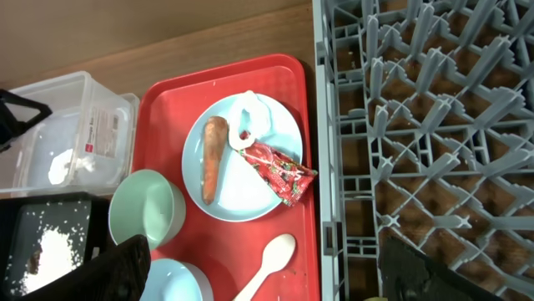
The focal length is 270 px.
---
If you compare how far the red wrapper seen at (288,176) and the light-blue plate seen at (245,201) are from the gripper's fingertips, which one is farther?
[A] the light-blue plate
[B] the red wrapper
[A] the light-blue plate
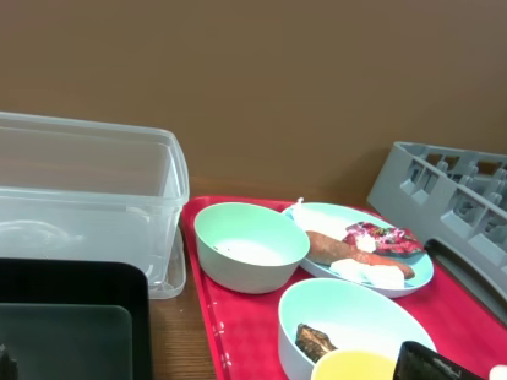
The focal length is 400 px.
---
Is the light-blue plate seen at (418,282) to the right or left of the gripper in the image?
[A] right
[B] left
[A] right
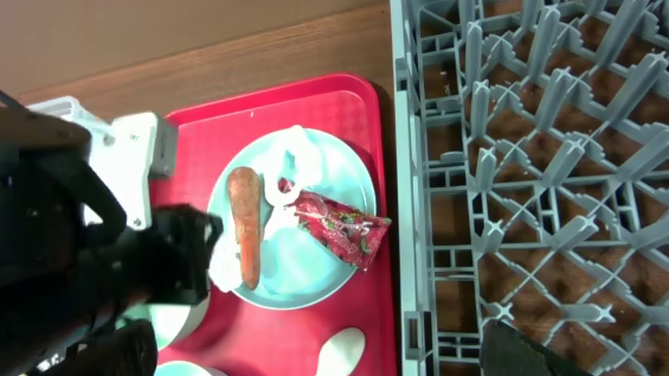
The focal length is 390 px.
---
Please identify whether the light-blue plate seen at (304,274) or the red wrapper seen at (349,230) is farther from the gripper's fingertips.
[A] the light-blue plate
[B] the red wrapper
[A] the light-blue plate
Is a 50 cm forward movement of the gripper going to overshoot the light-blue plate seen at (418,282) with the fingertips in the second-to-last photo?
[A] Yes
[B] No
[A] Yes
